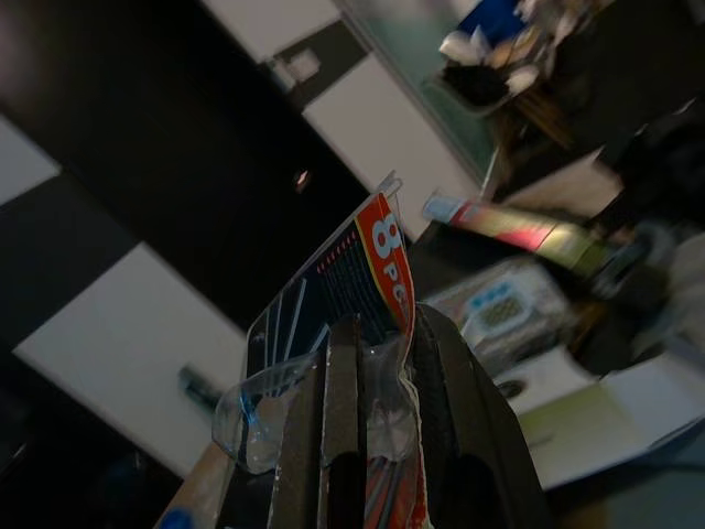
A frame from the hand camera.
Find any pack and give the pixel. -> (369, 277)
